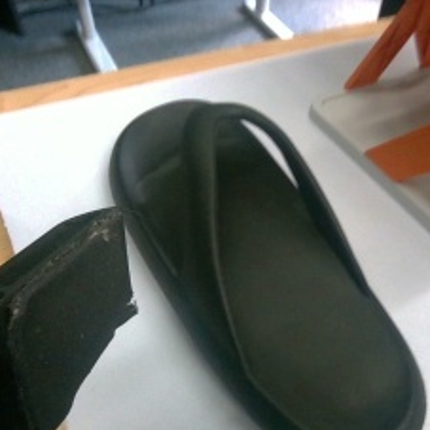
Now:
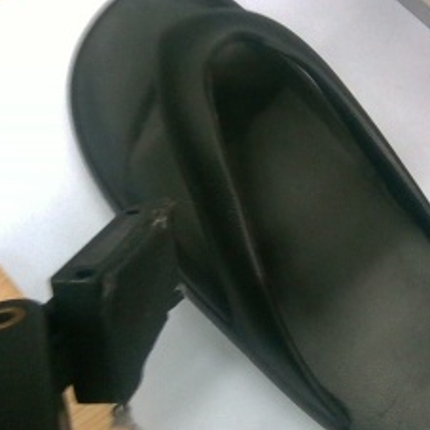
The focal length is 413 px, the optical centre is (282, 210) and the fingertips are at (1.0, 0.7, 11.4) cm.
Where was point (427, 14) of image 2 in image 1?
[361, 159]
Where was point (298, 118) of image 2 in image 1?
[267, 184]
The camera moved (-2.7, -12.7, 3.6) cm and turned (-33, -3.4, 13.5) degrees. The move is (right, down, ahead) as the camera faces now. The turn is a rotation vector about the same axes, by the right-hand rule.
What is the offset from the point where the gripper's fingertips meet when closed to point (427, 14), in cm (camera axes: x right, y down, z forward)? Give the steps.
Same point in image 1: (361, 159)
Lens distortion: small
Without the rotation = (361, 159) rotated by (33, 3.4, -13.5) degrees = (363, -168)
Disparity in y = -168 - 14 = -182 px
Pixels from centre = -168 - 210 = -378 px
Depth = (focal length * move down - pixels from centre * move ahead) / disparity = (413 * (-12.7) - (-378) * 3.6) / (-182) = (-5245.1 - (-1360.8)) / (-182) = -3884.3 / (-182) = 21.3 cm
Right of the camera ~ 7.6 cm
Down from the camera ~ -10.3 cm
From the fingertips = (right, down, depth) - fingertips = (7.6, -10.3, 21.3) - (1.0, 0.7, 11.4) = (6.6, -11.0, 9.9) cm
Is that point where the fingertips would close? no
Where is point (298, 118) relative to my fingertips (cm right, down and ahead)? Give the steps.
Same point in image 1: (267, 184)
Lens distortion: small
Without the rotation = (267, 184) rotated by (33, 3.4, -13.5) degrees = (251, -91)
Disparity in y = -91 - 118 = -209 px
Pixels from centre = -91 - 210 = -301 px
Depth = (focal length * move down - pixels from centre * move ahead) / disparity = (413 * (-12.7) - (-301) * 3.6) / (-209) = (-5245.1 - (-1083.6)) / (-209) = -4161.5 / (-209) = 19.9 cm
Right of the camera = (x - centre x) * depth / focal length = (298 - 282) * 19.9 / 413 = 0.8 cm
Down from the camera = (y - centre y) * depth / focal length = (118 - 210) * 19.9 / 413 = -4.4 cm
From the fingertips = (right, down, depth) - fingertips = (0.8, -4.4, 19.9) - (1.0, 0.7, 11.4) = (-0.2, -5.1, 8.5) cm
Is that point where the fingertips would close? no
